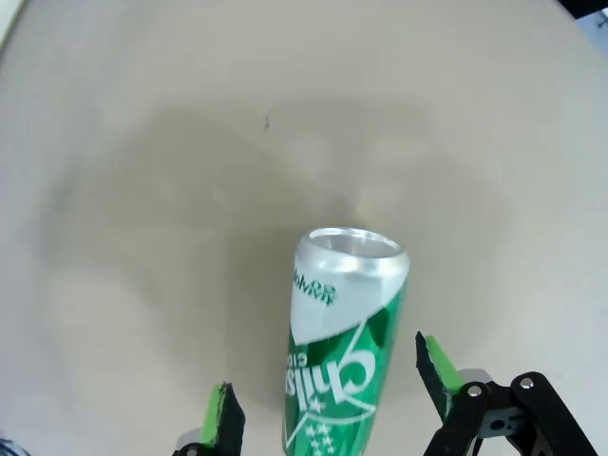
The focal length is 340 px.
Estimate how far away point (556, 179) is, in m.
0.18
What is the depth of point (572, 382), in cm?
24.9
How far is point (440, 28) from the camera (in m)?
0.15
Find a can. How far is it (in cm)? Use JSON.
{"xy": [351, 270], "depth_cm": 14.1}
